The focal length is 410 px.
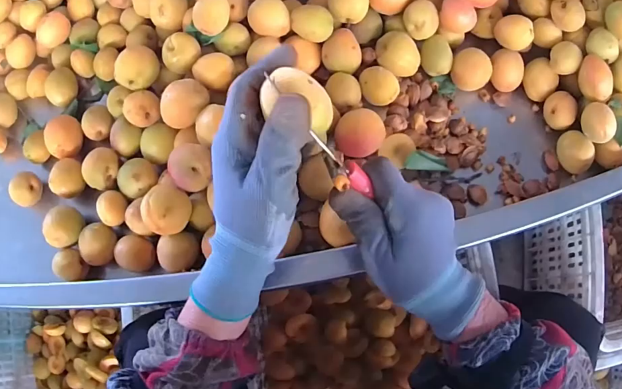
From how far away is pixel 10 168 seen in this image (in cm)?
44.8

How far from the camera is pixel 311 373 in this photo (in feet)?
1.951

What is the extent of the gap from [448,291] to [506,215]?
12.1cm

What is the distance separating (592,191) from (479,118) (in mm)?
156

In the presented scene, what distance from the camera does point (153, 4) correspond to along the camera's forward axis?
39.7 cm

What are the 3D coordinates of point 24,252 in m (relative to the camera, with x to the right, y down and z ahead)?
(-0.349, 0.086, 0.420)

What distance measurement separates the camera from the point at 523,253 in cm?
79.1

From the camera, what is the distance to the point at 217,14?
1.249 feet

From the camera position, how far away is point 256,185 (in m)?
0.234

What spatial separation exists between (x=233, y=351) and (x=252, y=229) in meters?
0.098

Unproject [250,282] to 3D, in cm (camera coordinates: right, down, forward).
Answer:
(-3.8, 5.7, 26.1)

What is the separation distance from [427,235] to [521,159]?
23.8 centimetres

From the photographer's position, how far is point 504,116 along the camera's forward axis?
1.432 feet

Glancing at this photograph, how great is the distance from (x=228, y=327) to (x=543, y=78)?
415 mm

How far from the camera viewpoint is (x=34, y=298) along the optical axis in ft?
1.170

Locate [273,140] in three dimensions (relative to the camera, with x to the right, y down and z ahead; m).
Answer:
(-0.021, -0.031, 0.232)

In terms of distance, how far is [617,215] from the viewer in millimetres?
744
